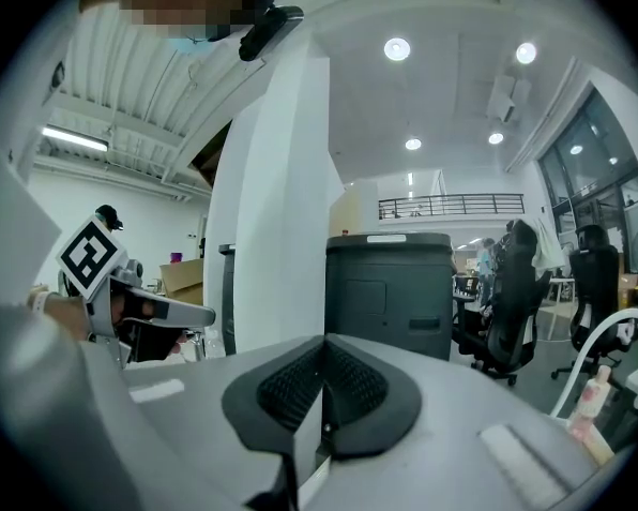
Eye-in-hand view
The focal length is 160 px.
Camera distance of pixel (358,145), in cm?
450.8 centimeters

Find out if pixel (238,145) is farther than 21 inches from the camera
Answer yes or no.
yes

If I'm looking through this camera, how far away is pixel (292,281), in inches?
16.6 inches

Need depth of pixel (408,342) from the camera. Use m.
0.490 meters

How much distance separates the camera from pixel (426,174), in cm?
475.8 centimeters

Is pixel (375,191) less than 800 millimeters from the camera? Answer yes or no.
no

